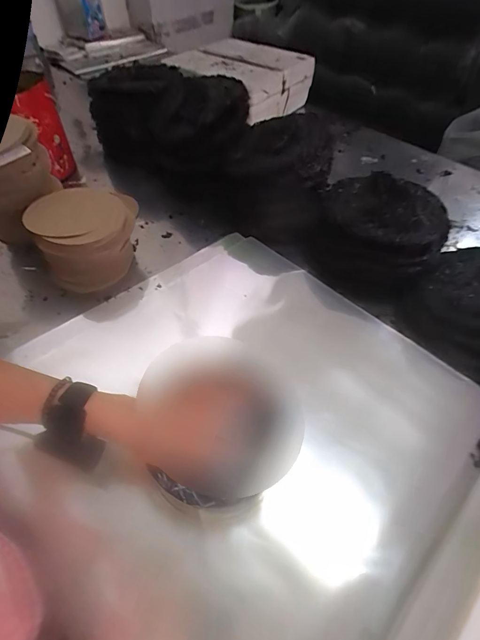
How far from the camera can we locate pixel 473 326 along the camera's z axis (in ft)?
1.670

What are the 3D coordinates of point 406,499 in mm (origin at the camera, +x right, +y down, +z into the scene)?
(212, 229, 461)

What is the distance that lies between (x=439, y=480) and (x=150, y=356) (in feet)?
1.451

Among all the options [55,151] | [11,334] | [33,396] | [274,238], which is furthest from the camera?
[55,151]

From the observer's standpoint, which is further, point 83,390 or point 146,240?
point 146,240

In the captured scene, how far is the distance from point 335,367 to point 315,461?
0.450 feet

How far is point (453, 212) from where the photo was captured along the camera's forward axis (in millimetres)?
750

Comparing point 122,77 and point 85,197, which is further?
point 122,77

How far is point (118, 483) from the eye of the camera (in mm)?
461

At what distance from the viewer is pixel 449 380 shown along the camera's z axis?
20.69 inches

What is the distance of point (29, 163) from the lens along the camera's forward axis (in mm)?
622

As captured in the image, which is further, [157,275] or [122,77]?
[122,77]

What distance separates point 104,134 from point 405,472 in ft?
3.073

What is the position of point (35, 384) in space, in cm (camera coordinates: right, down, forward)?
(-20.7, 6.5, 36.7)

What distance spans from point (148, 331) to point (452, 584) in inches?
19.71

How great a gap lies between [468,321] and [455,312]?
2.2 centimetres

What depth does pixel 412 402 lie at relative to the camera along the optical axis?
0.506 m

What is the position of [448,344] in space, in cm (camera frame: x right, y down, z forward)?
(30.6, 3.6, 53.3)

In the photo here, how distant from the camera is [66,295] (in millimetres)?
625

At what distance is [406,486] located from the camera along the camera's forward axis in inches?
18.35

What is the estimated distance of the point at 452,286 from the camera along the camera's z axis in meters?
0.561

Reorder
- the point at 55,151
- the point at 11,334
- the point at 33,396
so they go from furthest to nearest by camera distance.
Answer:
the point at 55,151
the point at 11,334
the point at 33,396

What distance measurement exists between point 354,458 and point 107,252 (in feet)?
1.608
